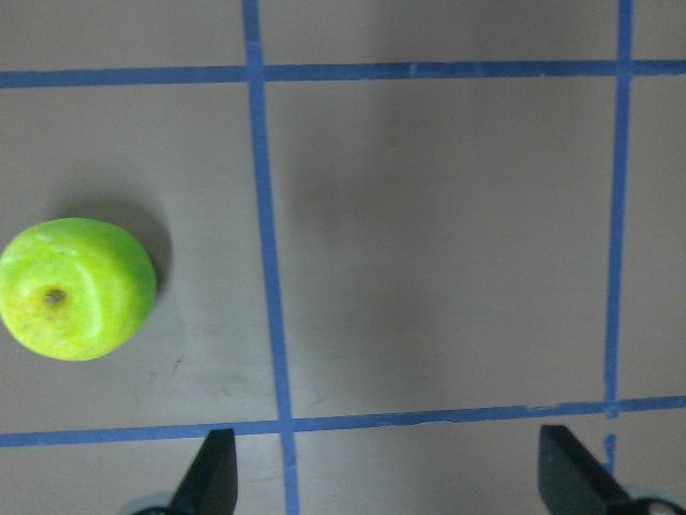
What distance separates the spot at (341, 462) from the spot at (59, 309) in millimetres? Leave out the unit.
212
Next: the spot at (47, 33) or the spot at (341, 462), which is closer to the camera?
spot at (47, 33)
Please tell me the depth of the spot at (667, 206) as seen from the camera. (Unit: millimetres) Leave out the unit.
336
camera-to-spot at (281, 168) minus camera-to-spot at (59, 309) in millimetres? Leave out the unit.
41
